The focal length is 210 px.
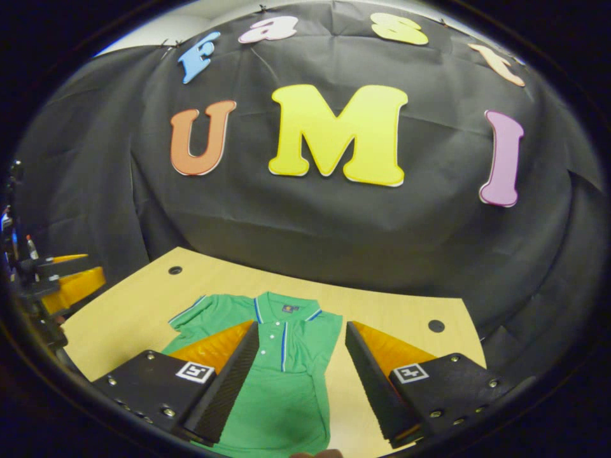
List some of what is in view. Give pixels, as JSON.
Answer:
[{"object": "table", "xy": [130, 312]}]

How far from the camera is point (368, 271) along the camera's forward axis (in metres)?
0.534

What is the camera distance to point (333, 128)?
420 millimetres

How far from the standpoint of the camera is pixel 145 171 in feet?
1.948

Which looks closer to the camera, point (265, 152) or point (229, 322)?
point (229, 322)

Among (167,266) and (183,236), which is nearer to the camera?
(167,266)

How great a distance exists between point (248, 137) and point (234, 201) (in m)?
0.210

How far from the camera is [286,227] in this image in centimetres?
54.0

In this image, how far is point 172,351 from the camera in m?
0.271

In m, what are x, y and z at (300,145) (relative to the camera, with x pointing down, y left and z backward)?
(-0.230, 0.013, -0.457)

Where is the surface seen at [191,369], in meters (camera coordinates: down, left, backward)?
(0.071, 0.051, -0.058)

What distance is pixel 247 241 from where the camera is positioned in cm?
59.5

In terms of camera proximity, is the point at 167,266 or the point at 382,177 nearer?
the point at 382,177

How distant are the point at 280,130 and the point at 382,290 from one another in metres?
0.581

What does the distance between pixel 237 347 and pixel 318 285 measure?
492 mm

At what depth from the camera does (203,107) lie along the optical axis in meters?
0.469

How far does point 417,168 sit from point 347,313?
42.6 cm

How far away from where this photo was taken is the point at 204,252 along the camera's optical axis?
68.7 centimetres
